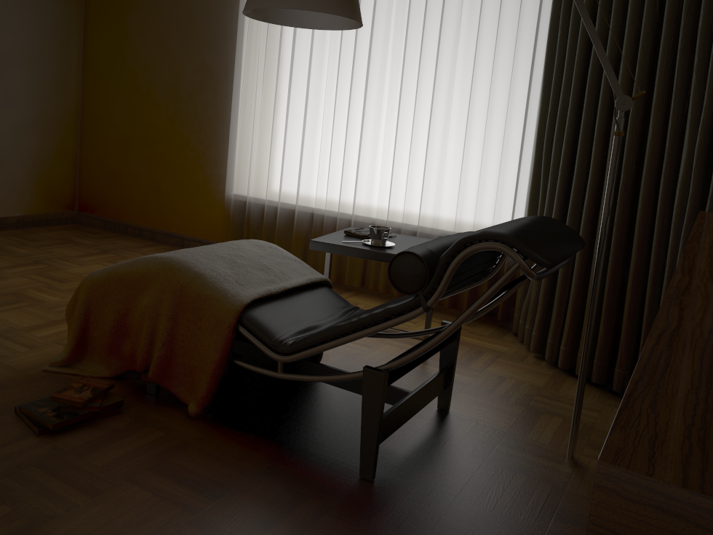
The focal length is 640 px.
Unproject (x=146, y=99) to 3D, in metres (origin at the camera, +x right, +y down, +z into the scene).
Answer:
(-1.62, -1.29, 4.85)

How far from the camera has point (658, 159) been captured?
2555 millimetres

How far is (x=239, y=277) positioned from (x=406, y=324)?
141cm

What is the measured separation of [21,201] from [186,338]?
346cm

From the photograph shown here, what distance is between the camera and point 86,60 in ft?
16.8

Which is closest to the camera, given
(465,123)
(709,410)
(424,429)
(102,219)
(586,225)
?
(709,410)

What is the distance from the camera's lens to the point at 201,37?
4.50 m

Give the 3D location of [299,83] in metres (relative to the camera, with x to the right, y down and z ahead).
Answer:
(-0.37, -1.19, 4.06)

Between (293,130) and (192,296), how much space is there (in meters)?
2.15

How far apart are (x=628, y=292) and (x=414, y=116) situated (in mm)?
1591

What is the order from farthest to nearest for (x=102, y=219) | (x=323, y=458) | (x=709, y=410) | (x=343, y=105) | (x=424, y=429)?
(x=102, y=219)
(x=343, y=105)
(x=424, y=429)
(x=323, y=458)
(x=709, y=410)

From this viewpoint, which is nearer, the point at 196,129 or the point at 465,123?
the point at 465,123

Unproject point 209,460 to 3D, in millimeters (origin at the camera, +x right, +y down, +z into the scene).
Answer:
(-446, 580, 1997)

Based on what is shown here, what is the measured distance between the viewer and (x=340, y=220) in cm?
402

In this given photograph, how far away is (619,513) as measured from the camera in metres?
0.31

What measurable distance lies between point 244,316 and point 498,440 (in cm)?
98

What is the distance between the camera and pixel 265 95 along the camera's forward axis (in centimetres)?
418

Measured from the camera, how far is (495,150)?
3516mm

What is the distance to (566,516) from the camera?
1.90 metres

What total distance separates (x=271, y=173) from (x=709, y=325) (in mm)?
3828

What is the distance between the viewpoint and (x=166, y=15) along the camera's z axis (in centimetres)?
463

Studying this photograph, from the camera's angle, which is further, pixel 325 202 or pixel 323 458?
pixel 325 202

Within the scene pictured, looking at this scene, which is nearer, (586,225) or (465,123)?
(586,225)
